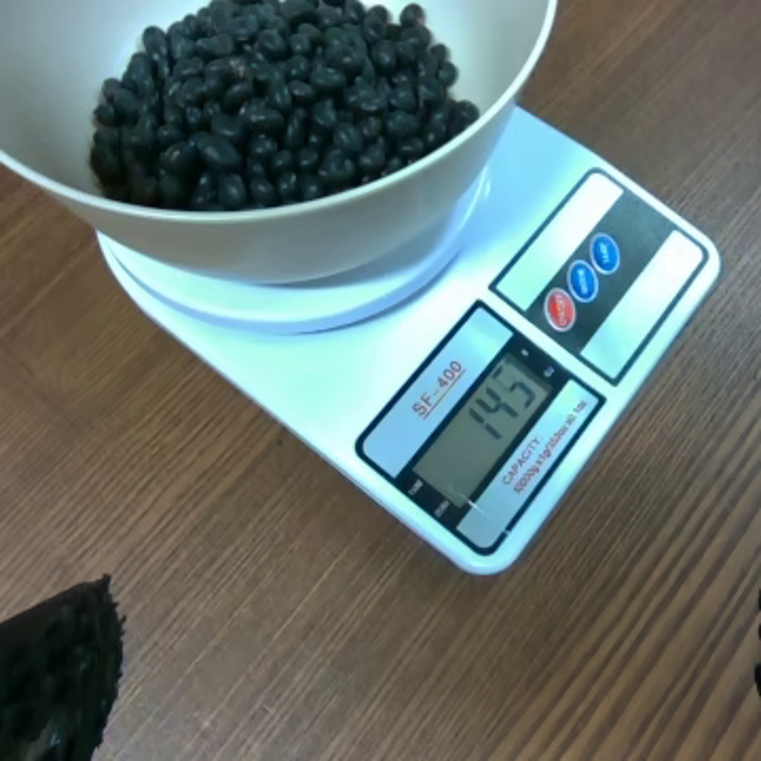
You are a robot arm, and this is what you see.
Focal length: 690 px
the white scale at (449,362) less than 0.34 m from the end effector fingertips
yes
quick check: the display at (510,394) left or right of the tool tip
right
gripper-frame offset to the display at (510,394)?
right 0.019 m, down 0.032 m and forward 0.134 m
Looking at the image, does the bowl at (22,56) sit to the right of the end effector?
no
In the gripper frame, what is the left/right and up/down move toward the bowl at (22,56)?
left 0.130 m and up 0.071 m
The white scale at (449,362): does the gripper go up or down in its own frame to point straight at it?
down
